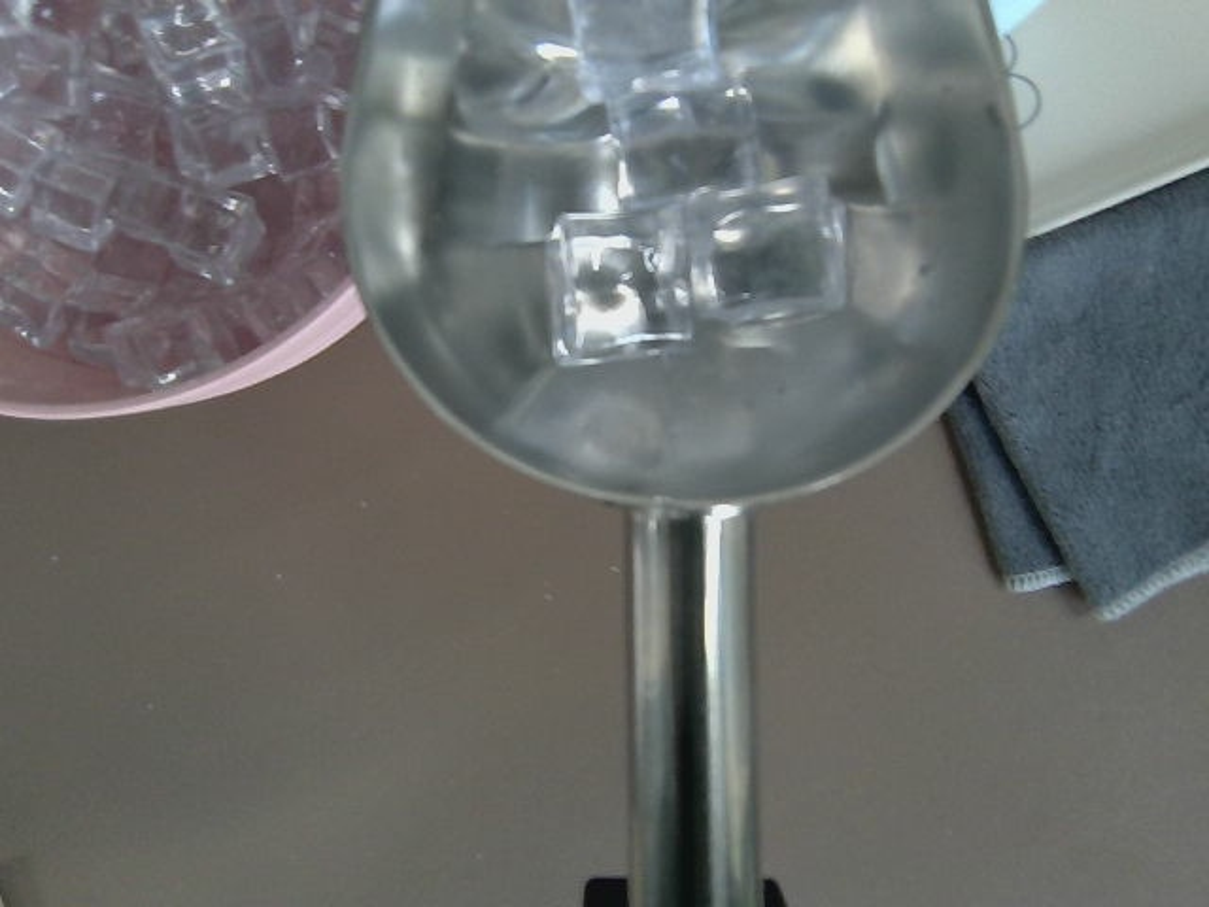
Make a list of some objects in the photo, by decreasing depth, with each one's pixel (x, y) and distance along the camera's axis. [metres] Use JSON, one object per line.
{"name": "white tray", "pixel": [1123, 85], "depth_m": 0.306}
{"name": "gray cloth", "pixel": [1083, 437], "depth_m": 0.291}
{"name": "clear plastic ice cube", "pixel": [216, 235], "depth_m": 0.273}
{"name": "clear plastic ice cube", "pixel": [68, 203], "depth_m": 0.272}
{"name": "pink bowl", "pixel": [34, 384], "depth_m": 0.245}
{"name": "clear plastic ice cube", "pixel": [675, 138], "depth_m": 0.143}
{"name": "clear plastic ice cube", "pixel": [618, 282], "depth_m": 0.142}
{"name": "clear plastic ice cube", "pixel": [620, 44], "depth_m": 0.142}
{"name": "clear plastic ice cube", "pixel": [767, 252], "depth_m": 0.141}

